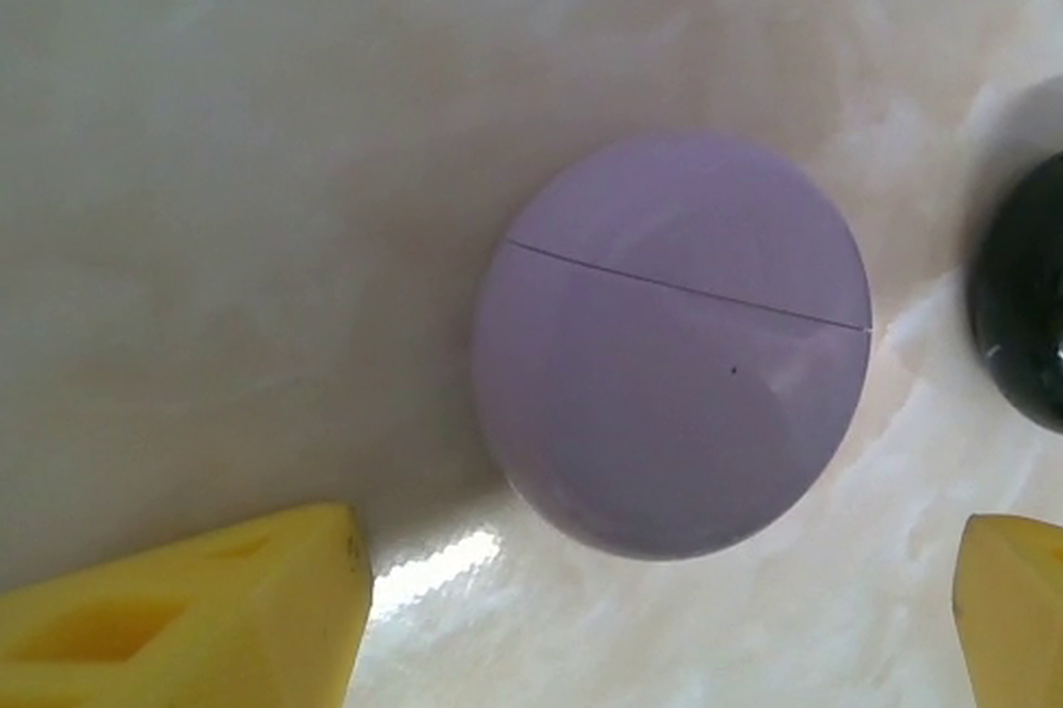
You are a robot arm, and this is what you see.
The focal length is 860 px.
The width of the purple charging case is 4.6 cm.
